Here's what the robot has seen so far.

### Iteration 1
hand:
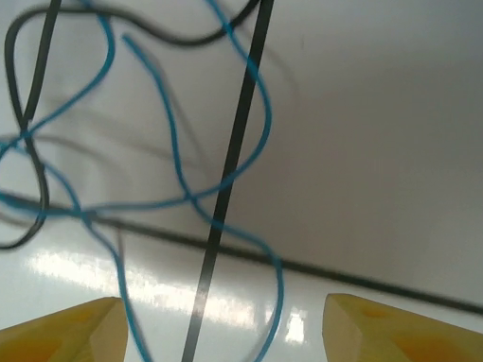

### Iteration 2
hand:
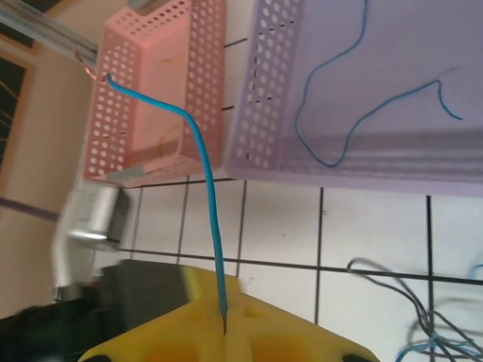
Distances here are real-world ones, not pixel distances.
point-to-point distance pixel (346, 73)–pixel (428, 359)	0.279 m
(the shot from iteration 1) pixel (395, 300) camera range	0.127 m
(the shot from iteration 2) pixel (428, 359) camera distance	0.308 m
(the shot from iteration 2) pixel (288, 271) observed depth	0.398 m
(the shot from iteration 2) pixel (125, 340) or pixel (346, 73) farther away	pixel (346, 73)
